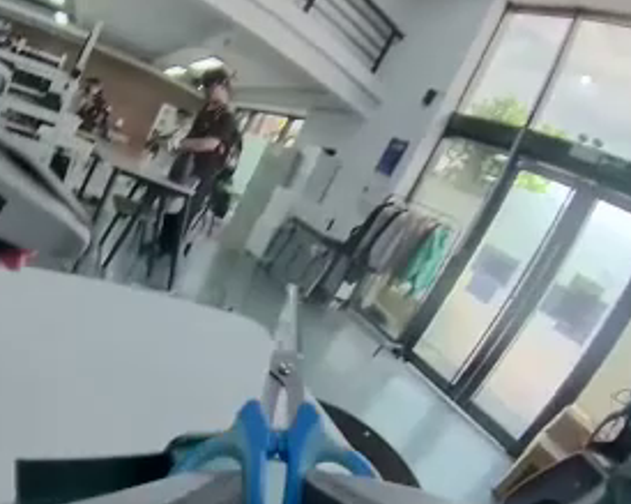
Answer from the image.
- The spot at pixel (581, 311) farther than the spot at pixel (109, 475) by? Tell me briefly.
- by 252 cm
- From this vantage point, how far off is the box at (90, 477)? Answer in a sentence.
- The camera is 20 cm from the box at (90, 477).
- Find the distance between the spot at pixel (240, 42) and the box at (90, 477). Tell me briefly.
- ~523 cm
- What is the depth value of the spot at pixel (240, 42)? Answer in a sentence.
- The spot at pixel (240, 42) sits about 438 cm away.
